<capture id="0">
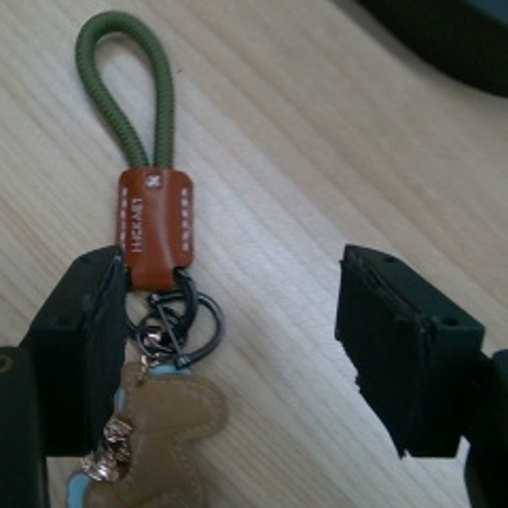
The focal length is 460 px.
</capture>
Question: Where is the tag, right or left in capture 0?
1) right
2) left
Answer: 2

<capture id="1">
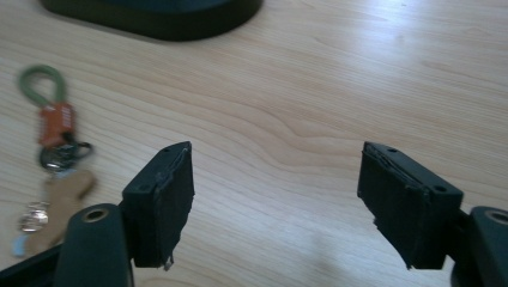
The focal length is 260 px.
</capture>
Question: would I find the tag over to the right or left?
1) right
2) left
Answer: 2

